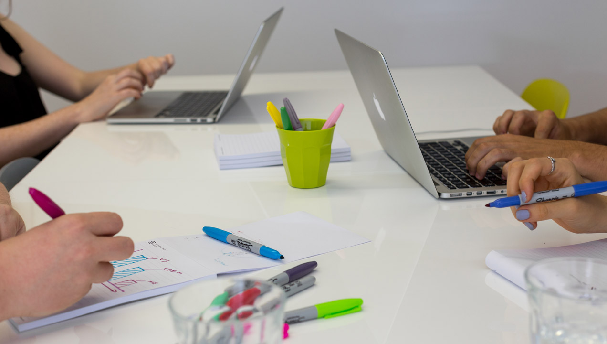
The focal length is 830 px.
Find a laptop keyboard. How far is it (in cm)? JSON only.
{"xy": [455, 166], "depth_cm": 133.1}
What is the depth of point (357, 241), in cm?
108.8
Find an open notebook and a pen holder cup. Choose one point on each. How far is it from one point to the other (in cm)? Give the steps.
Open notebook: pixel (202, 263), depth ~ 102.6 cm
Pen holder cup: pixel (306, 153), depth ~ 124.8 cm
Offset in the image plane ~ 19.2 cm
Depth offset = 124.8 - 102.6 = 22.2 cm
Straight-line distance = sqrt(offset in the image plane**2 + depth offset**2) = sqrt(19.2**2 + 22.2**2) = 29.4 cm
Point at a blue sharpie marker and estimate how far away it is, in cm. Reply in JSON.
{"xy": [242, 242], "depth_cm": 106.1}
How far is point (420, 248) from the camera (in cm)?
106.5
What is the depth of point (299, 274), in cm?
98.9
